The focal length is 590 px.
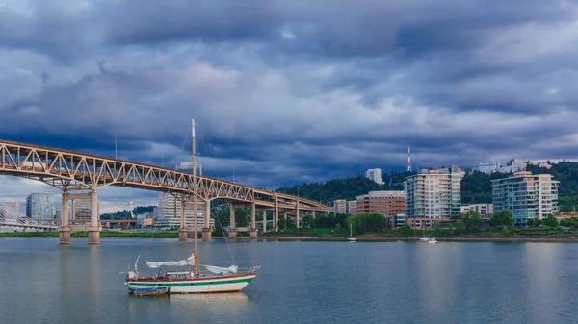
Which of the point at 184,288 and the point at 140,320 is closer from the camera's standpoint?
the point at 140,320

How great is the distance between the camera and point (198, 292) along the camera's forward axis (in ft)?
187

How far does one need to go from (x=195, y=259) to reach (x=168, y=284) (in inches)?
162

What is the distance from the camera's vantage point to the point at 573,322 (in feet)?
145

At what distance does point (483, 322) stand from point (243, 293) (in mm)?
23373

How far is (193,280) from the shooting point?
186 feet

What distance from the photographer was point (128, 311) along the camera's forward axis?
159ft

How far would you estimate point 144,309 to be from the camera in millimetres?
50000

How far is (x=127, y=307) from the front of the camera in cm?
5078

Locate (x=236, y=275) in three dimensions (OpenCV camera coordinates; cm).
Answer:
(-511, 1107, 5791)

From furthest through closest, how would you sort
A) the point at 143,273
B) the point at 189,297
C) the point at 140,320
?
1. the point at 143,273
2. the point at 189,297
3. the point at 140,320

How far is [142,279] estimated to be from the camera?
5753 cm

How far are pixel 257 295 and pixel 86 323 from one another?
17.9 meters

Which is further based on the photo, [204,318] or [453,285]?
[453,285]

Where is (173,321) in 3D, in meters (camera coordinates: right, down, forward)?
(-8.69, 12.07, 44.88)

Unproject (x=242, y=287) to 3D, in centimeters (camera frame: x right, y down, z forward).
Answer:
(-460, 1243, 5856)

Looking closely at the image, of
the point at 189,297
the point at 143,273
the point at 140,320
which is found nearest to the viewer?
the point at 140,320

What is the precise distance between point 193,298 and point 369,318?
1772 centimetres

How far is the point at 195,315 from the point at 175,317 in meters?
1.59

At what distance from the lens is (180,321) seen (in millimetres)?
44938

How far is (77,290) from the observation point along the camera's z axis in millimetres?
60531

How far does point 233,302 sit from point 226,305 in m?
1.37
